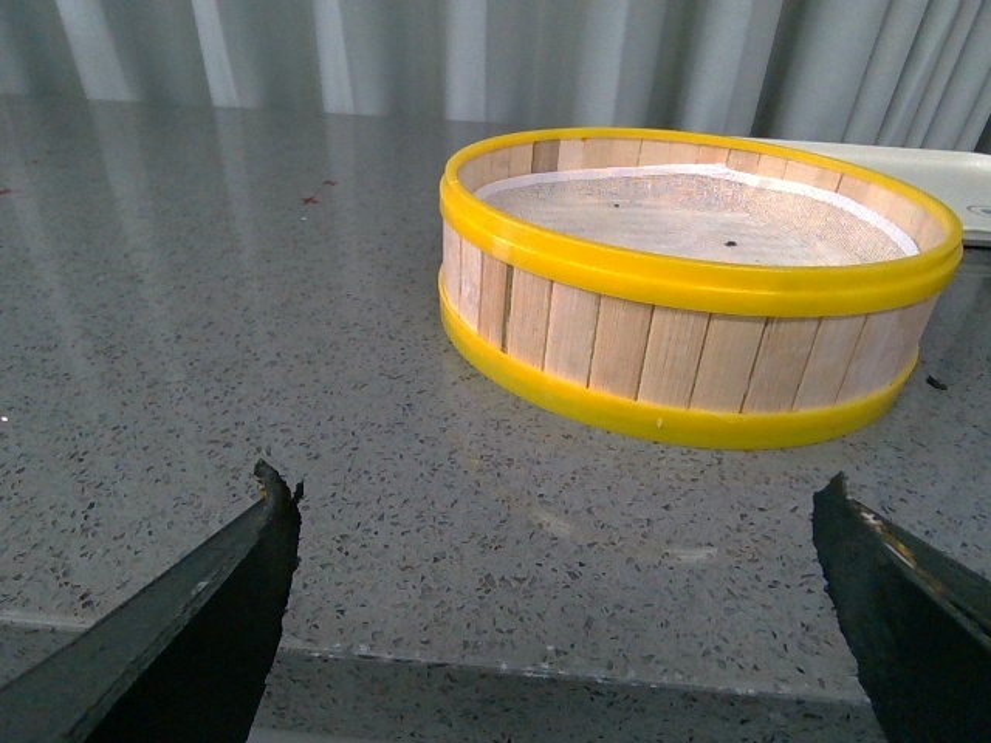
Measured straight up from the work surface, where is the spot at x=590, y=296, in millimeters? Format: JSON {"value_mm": 51}
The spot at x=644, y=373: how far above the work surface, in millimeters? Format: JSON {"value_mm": 27}
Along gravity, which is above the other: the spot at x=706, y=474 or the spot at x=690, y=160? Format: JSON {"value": "spot at x=690, y=160"}
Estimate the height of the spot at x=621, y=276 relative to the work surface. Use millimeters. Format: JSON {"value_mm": 60}
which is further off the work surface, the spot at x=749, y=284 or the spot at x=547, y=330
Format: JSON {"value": "spot at x=749, y=284"}
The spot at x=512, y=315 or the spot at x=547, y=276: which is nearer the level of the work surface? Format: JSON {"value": "spot at x=512, y=315"}
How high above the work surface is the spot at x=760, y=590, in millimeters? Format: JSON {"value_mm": 0}
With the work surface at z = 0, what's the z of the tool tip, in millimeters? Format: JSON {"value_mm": 63}
